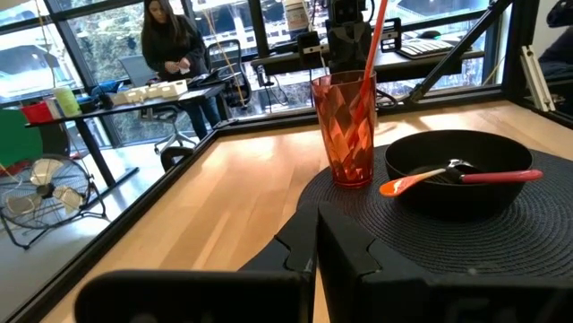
Of the two, the spot at (207, 65) and the spot at (28, 23), which one is farther back?
A: the spot at (28, 23)
B: the spot at (207, 65)
A
Say which is nearer to the lens: the spot at (112, 148) or the spot at (66, 120).
A: the spot at (66, 120)
B: the spot at (112, 148)
A
For this photo, is the spot at (168, 13) or the spot at (531, 99) closer to the camera?
A: the spot at (531, 99)
B: the spot at (168, 13)
A
What is the depth value of the spot at (368, 131)?
A: 0.66 meters
B: 1.02 meters
C: 1.58 meters
D: 0.42 meters
D
Estimate the distance that separates the spot at (368, 131) and the spot at (66, 120).
A: 2.67 meters
B: 1.31 meters
A
